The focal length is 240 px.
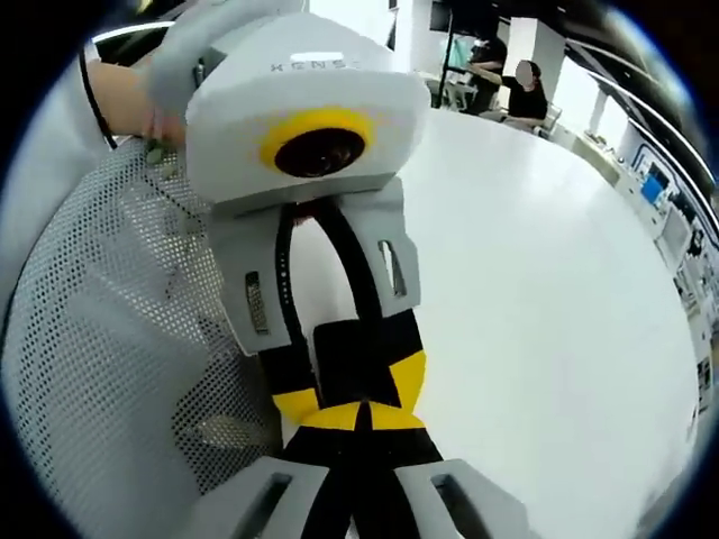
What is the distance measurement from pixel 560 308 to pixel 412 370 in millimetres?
184

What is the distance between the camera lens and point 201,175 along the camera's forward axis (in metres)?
0.048

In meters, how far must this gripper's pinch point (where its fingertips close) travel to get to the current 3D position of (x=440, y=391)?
0.047

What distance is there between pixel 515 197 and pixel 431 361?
0.931 feet

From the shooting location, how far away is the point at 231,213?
0.260 ft

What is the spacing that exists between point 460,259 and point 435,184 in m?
0.127

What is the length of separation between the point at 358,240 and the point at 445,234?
153 millimetres

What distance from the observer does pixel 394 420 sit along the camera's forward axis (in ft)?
0.283

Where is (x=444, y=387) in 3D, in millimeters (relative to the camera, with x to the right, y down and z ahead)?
(57, 68, 144)

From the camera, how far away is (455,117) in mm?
501

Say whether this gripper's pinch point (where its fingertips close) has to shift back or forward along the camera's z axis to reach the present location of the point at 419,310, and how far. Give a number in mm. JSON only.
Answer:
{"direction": "forward", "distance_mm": 49}

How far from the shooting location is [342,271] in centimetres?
19.3

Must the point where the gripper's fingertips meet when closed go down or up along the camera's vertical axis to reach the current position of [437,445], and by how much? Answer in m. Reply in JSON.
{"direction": "down", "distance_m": 0.046}

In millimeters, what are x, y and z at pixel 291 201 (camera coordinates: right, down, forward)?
(-27, -34, 86)

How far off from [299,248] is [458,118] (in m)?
0.626

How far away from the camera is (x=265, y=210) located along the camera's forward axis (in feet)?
0.282

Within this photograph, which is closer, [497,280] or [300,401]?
[300,401]

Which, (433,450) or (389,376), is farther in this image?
(389,376)

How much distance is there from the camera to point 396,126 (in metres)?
0.050

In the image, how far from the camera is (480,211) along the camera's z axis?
0.813ft

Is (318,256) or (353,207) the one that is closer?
(353,207)

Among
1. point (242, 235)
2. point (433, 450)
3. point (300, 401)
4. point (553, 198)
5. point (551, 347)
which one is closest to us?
point (433, 450)

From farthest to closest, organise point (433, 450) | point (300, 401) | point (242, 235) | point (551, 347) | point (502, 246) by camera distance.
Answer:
point (502, 246), point (551, 347), point (300, 401), point (242, 235), point (433, 450)

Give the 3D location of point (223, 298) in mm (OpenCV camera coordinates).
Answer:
(-60, 4, 91)

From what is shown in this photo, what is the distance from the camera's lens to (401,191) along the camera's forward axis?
99mm

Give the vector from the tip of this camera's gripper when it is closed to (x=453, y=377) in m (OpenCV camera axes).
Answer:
(0.053, 0.007, 0.020)

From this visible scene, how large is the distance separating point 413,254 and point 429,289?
0.083 metres
